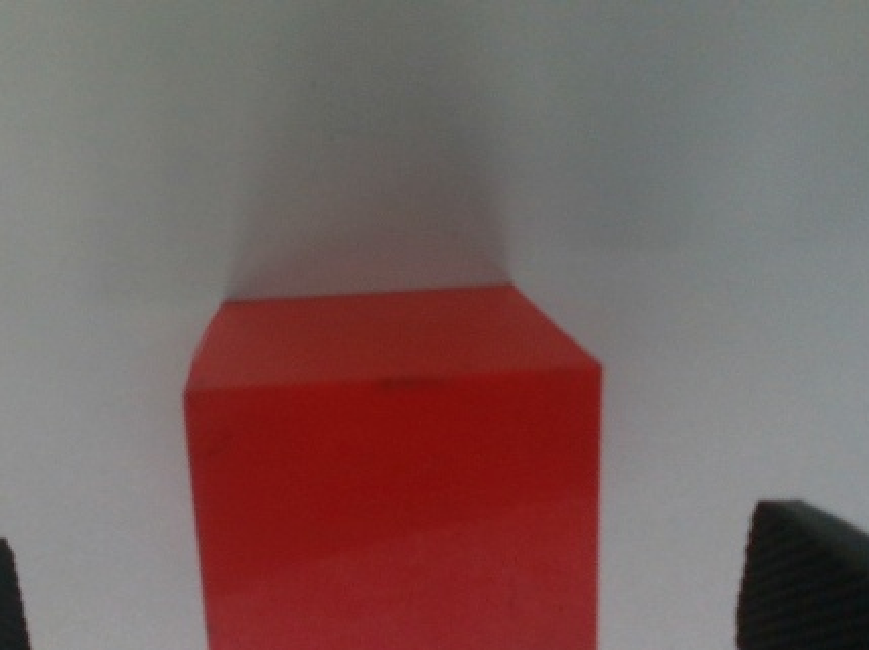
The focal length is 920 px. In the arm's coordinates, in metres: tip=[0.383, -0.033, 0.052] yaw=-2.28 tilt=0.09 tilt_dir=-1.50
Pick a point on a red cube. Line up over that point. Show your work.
Red cube: at (396, 408)
Spot straight below the gripper: (370, 603)
Gap right in the image ~ 0.003 m
Gap up in the image ~ 0.029 m
Image right, in the arm's axes = (cos(yaw), sin(yaw)) = (cos(-2.28), sin(-2.28)) = (-0.651, -0.759)
Image up, in the arm's axes = (-sin(yaw), cos(yaw)) = (0.759, -0.651)
Move = gap right * image right + gap up * image up = 0.003 * (-0.651, -0.759) + 0.029 * (0.759, -0.651) = (0.020, -0.021) m
Target = tip + move = (0.383, -0.033) + (0.020, -0.021) = (0.403, -0.054) m
Length of the move = sqrt(0.020**2 + (-0.021)**2) = 0.029 m
Lined up before moving (within 0.02 m)? 0.029 >= 0.02, so no
